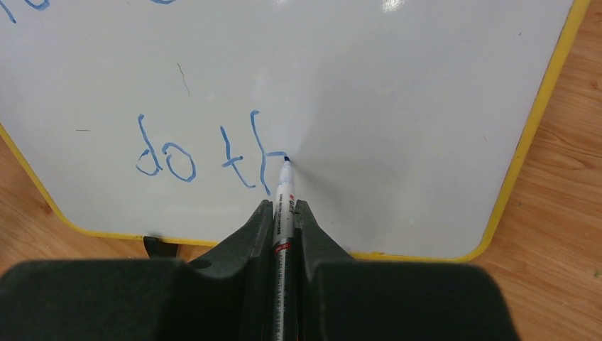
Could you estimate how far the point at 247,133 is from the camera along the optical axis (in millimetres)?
188

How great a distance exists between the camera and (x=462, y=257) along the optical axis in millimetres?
216

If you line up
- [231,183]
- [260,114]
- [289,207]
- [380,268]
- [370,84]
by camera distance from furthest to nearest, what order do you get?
[231,183], [260,114], [370,84], [289,207], [380,268]

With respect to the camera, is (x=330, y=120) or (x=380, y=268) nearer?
(x=380, y=268)

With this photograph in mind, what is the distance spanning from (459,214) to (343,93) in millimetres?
111

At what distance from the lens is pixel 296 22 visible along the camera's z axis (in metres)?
0.147

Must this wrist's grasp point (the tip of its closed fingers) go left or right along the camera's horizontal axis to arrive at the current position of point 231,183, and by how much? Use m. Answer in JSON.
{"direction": "left", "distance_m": 0.041}

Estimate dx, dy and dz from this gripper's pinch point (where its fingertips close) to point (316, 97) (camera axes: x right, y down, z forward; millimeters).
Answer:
(16, -58, 17)

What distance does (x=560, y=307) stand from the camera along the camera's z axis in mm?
220

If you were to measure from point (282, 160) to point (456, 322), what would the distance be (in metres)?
0.167

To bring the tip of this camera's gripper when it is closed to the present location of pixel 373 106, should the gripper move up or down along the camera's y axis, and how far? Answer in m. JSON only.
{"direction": "up", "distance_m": 0.053}

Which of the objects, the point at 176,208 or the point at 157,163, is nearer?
the point at 157,163

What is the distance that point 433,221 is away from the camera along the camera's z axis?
7.93 inches

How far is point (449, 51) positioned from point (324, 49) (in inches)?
2.30

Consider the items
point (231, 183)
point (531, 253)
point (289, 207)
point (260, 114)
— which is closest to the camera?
point (289, 207)

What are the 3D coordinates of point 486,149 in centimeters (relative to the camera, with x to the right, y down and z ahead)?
(10.3, -1.1, 16.6)

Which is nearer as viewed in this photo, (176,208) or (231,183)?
(231,183)

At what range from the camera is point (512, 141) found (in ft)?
0.529

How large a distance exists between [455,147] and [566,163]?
0.159 metres

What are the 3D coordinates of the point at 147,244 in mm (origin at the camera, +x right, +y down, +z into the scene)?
(-127, 63, 256)

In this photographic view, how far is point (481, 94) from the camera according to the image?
5.91 inches

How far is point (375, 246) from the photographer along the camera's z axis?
22.4 centimetres

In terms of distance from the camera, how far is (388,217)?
20.6 cm

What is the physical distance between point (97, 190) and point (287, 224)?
194 millimetres

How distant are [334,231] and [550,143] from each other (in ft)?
0.673

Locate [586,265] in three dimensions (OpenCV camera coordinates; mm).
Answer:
(215, 72, 226)

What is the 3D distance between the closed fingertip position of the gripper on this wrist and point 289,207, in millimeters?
16
